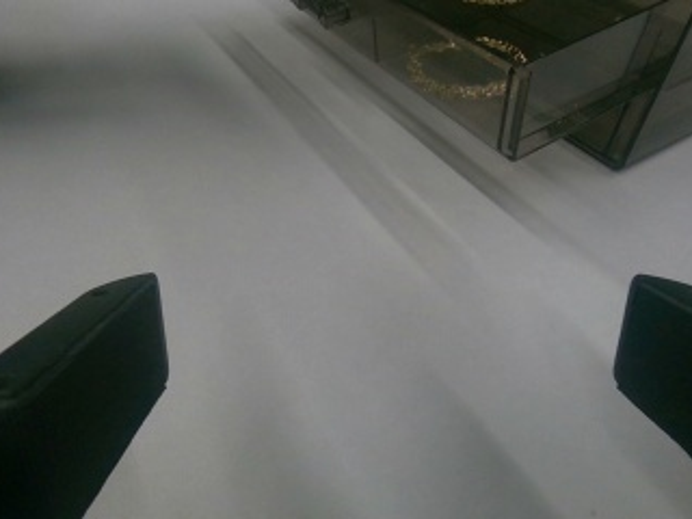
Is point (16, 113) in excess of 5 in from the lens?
Yes.
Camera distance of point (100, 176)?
0.206 m.
